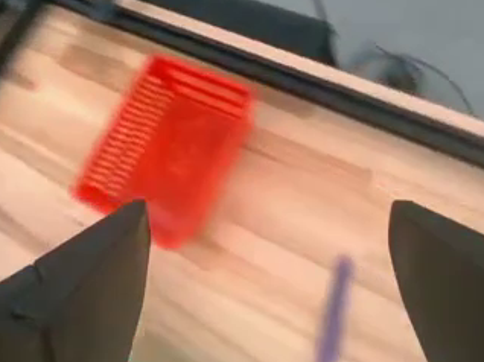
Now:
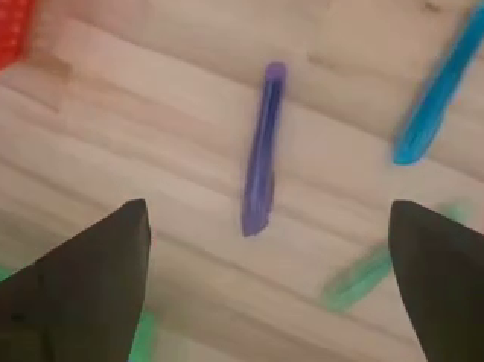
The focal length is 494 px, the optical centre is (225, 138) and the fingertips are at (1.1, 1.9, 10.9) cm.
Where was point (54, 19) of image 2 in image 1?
[219, 220]
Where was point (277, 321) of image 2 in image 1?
out of view
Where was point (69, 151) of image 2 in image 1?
[213, 300]
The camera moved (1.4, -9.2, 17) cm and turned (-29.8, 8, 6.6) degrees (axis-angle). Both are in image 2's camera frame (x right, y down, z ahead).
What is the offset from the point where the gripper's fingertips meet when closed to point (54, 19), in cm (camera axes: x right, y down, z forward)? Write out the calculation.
Match in image 1: (219, 220)
Lens distortion: small
With the camera's turn undone = (219, 220) rotated by (29.8, -8, -6.6) degrees = (140, -41)
Shift in x = 140 − 54 = 86 px
Pixels from centre = 140 − 225 = -85 px
Depth = (focal length × move right − pixels from centre × move ahead) ÷ shift = (494 × 1.4 − (-85) × 17) ÷ 86 = (691.6 − (-1445)) ÷ 86 = 2136.6 ÷ 86 = 24.8 cm
Right of the camera = (x − centre x) × depth ÷ focal length = (54 − 225) × 24.8 ÷ 494 = -8.6 cm
Down from the camera = (y − centre y) × depth ÷ focal length = (19 − 138) × 24.8 ÷ 494 = -6.0 cm
Offset = (right, down, depth) − fingertips = (-8.6, -6.0, 24.8) − (1.1, 1.9, 10.9) = (-9.7, -7.9, 13.9) cm
If I closed now, would that point be between the fingertips? no
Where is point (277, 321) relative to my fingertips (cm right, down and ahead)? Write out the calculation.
Match in image 1: out of view, so can't triangulate
Depth ≈ 26.7 cm
Right of the camera = (x − centre x) × depth ÷ focal length = (277 − 225) × 26.7 ÷ 494 = 2.8 cm
Down from the camera = (y − centre y) × depth ÷ focal length = (321 − 138) × 26.7 ÷ 494 = 9.9 cm
Offset = (right, down, depth) − fingertips = (2.8, 9.9, 26.7) − (1.1, 1.9, 10.9) = (1.7, 8.0, 15.8) cm
If I closed now, would that point be between the fingertips? no
